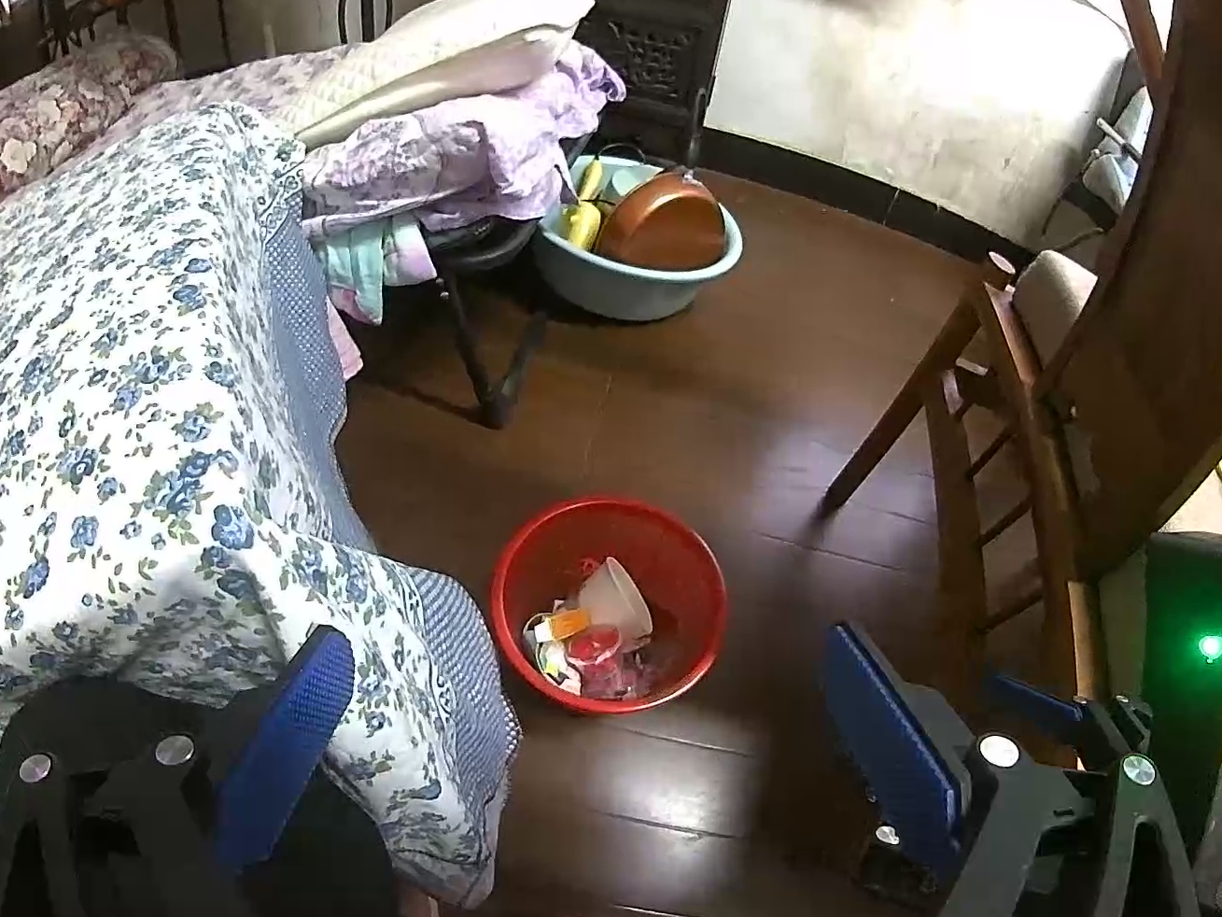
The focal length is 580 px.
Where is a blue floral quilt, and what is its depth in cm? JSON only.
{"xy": [121, 376], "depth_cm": 17.5}
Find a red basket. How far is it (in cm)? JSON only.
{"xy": [552, 554], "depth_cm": 57.6}
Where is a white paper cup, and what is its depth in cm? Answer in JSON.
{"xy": [610, 592], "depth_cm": 54.8}
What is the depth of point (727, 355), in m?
0.957
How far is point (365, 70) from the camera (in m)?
0.478
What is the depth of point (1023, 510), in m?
0.355
